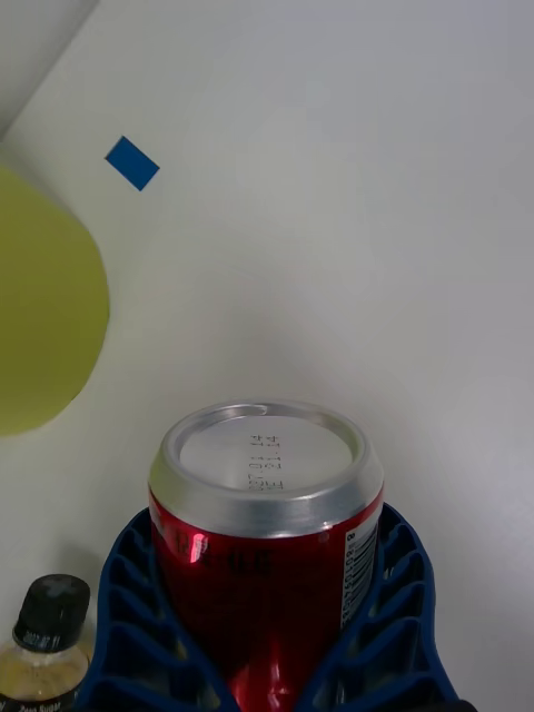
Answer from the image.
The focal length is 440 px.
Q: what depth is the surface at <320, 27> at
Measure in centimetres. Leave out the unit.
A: 24.7
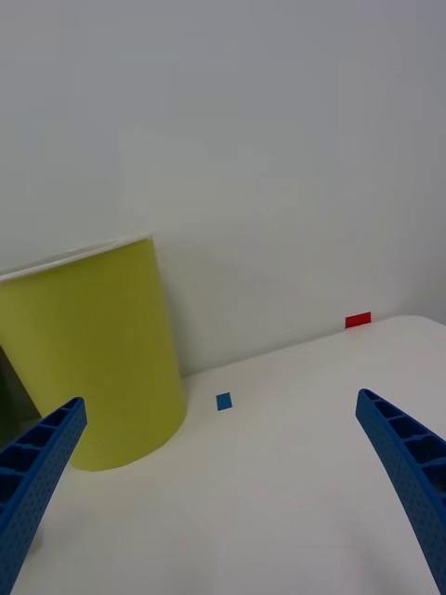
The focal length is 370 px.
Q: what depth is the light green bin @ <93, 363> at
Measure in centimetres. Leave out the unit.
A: 35.4
